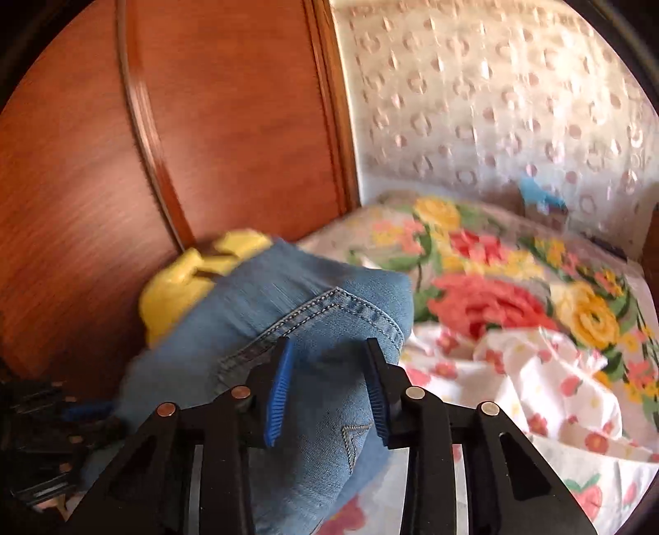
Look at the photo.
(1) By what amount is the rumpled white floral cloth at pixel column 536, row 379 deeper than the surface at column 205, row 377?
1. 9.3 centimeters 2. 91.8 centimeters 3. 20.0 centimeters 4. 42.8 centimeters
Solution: 3
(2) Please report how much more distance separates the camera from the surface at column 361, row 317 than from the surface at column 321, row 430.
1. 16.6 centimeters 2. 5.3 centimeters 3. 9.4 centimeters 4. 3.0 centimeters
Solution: 4
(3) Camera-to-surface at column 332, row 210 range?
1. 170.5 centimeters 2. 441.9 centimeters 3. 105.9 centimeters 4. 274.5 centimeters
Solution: 3
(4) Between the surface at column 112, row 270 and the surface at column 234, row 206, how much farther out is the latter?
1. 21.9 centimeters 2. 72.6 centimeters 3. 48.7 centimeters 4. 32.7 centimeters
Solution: 1
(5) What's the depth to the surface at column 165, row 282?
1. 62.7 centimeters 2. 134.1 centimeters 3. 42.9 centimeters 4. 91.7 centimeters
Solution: 3
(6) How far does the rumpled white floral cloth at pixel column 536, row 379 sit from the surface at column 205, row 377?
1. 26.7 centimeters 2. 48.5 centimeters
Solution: 2
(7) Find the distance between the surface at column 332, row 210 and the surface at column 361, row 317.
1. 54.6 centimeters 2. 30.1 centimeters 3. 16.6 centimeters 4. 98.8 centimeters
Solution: 4
